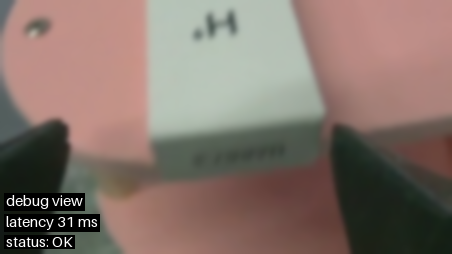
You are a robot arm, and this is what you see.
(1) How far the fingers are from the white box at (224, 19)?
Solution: 0.048 m
